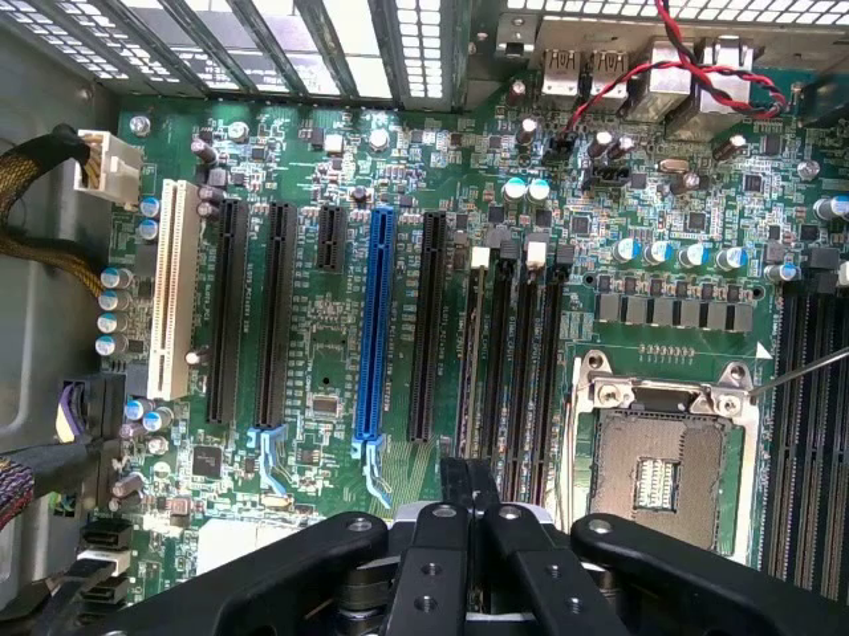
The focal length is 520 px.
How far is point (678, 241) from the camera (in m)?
0.207
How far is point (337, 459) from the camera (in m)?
0.213
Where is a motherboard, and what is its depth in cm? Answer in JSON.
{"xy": [361, 297], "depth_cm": 21.3}
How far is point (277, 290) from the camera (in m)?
0.205
